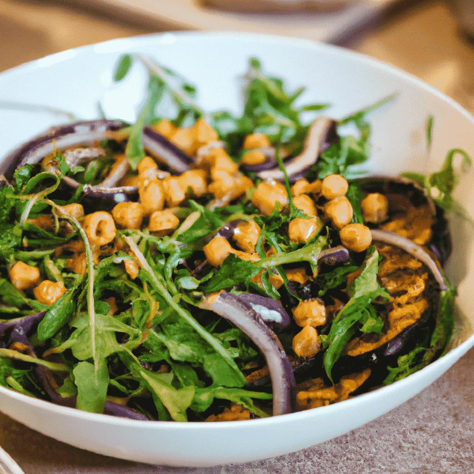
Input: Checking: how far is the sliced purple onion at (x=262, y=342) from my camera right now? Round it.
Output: That's 0.26 m.
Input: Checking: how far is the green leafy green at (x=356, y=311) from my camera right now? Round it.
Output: That's 0.26 m.
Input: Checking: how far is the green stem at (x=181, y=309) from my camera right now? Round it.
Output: That's 0.26 m.
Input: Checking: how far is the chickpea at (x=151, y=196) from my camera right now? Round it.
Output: That's 0.29 m.
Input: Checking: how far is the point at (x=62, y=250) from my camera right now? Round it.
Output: That's 0.29 m.
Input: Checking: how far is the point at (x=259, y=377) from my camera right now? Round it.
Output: That's 0.26 m.
